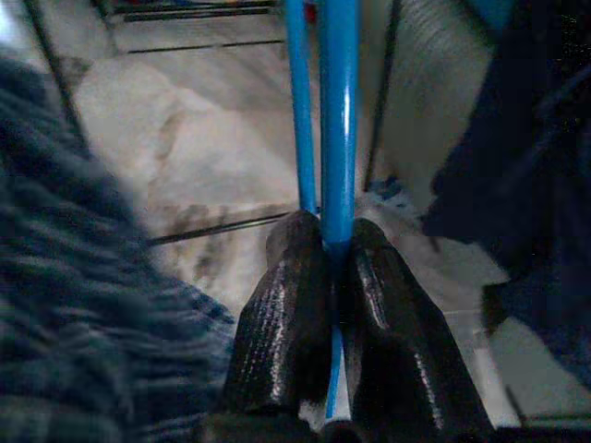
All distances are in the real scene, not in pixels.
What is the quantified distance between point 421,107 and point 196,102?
58.2 centimetres

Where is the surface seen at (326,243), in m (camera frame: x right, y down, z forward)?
(0.006, 0.005, 0.079)

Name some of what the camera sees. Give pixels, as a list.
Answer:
- blue hanger (337, 121)

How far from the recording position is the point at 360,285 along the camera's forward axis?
0.227ft

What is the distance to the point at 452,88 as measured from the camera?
0.636 meters

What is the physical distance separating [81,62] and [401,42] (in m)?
0.826

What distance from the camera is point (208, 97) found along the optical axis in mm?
997

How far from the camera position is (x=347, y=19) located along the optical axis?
6.3cm

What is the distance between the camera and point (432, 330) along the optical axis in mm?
61

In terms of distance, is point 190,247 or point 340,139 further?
point 190,247

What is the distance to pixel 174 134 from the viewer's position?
36.81 inches

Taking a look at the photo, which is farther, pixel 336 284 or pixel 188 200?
pixel 188 200

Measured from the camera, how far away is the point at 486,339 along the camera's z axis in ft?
2.715

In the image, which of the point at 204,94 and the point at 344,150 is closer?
the point at 344,150

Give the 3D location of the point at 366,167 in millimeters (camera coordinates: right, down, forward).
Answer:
(173, -130, 961)

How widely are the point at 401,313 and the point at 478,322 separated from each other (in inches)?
36.02

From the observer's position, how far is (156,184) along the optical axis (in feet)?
2.866

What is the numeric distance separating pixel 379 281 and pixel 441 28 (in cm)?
71.5
